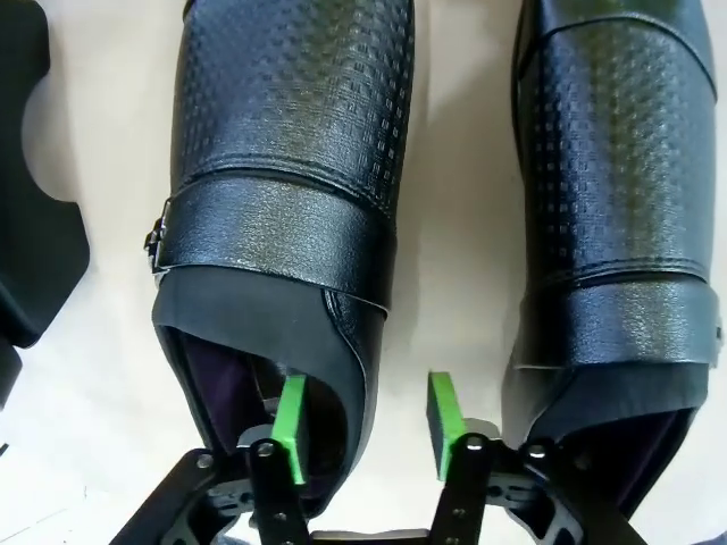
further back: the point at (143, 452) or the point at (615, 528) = point at (143, 452)
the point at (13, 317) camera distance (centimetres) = 16.0
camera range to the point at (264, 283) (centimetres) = 9.5
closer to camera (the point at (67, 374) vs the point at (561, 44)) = point at (561, 44)
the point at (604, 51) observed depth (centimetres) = 9.3
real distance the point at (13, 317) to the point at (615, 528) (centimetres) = 26.1
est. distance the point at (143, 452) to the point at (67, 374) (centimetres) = 10.3
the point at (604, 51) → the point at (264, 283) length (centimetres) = 11.6
